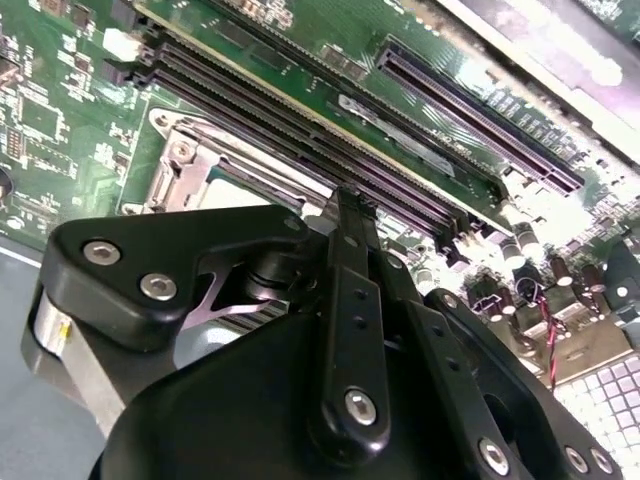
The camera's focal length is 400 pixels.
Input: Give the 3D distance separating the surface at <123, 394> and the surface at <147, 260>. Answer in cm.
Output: Best guess: 2.5 cm.
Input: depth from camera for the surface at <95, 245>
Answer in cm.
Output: The camera is 7.3 cm from the surface at <95, 245>.
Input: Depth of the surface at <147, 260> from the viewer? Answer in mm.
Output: Depth: 76 mm.
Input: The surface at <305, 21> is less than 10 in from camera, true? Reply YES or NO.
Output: YES.
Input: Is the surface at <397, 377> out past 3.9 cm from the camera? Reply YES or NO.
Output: YES.
